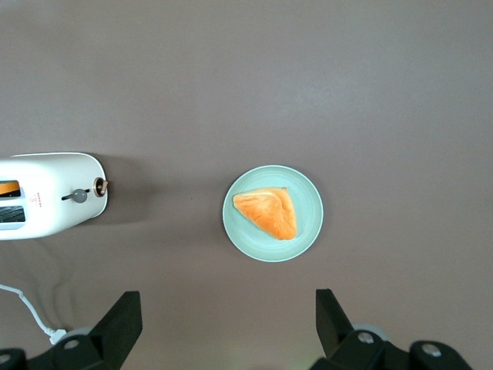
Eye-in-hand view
Locate a toaster with one point.
Answer: (54, 196)
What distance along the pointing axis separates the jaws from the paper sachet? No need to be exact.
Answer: can't see any paper sachet
